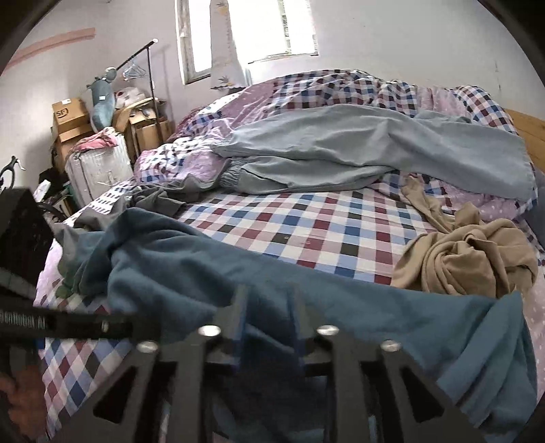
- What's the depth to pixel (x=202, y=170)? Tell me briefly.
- Seen from the camera, pixel (x=202, y=170) lies at a depth of 56.3 centimetres.
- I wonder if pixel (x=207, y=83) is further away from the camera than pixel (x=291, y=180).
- Yes
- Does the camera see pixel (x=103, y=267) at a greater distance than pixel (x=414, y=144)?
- No
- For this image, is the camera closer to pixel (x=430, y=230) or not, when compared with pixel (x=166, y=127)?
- Yes
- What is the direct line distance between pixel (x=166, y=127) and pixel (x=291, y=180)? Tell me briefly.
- Measured point to point, pixel (x=166, y=127) and pixel (x=291, y=180) are 133.7 centimetres apart.
